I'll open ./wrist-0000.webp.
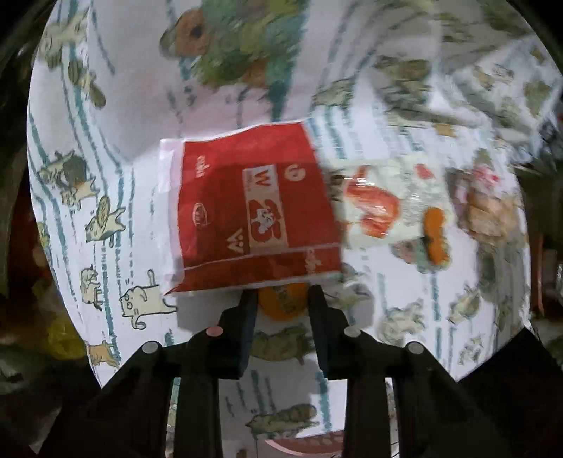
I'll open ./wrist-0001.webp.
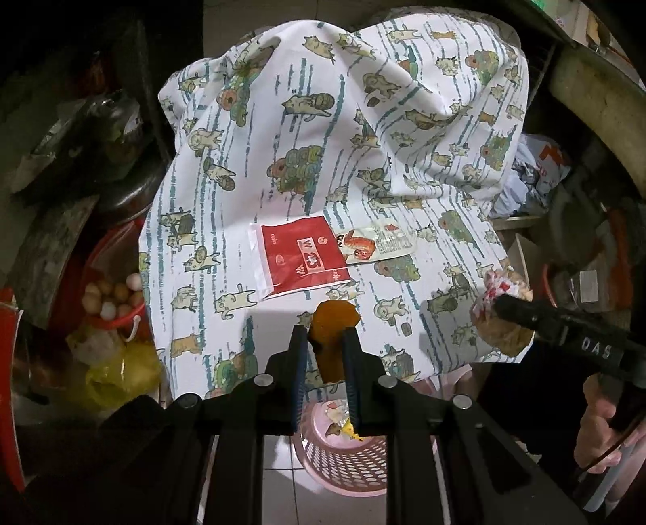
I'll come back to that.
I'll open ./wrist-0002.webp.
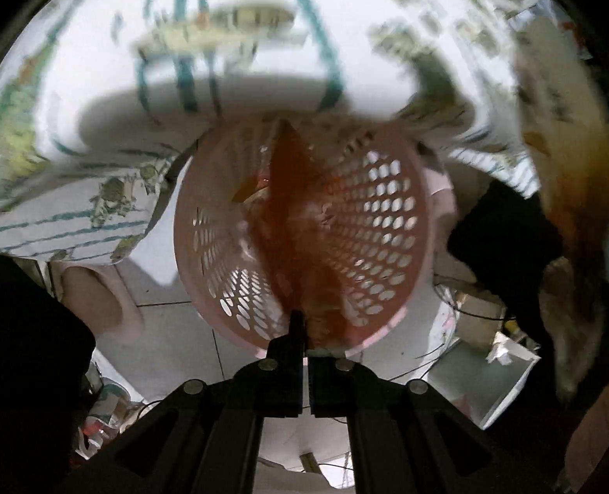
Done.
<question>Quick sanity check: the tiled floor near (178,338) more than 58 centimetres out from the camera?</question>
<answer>no</answer>
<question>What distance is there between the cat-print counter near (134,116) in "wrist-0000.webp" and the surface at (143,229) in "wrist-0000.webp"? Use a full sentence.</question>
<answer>The surface at (143,229) in "wrist-0000.webp" lies at a distance from the cat-print counter near (134,116) in "wrist-0000.webp" of about 8.1 centimetres.</answer>
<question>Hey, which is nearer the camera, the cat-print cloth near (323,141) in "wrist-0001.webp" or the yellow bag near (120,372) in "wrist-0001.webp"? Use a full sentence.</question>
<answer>Comparing the cat-print cloth near (323,141) in "wrist-0001.webp" and the yellow bag near (120,372) in "wrist-0001.webp", the smaller distance from the camera belongs to the cat-print cloth.</answer>
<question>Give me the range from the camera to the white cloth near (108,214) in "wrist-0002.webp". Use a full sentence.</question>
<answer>The white cloth near (108,214) in "wrist-0002.webp" lies at roughly 16.4 centimetres from the camera.</answer>
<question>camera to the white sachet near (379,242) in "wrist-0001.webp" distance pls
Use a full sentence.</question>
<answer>The white sachet near (379,242) in "wrist-0001.webp" sits 33.7 centimetres from the camera.</answer>
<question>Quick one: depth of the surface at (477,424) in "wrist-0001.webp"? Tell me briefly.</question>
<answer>The depth of the surface at (477,424) in "wrist-0001.webp" is 5.2 centimetres.</answer>
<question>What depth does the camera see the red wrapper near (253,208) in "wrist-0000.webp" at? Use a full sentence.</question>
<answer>The camera is separated from the red wrapper near (253,208) in "wrist-0000.webp" by 12.9 centimetres.</answer>
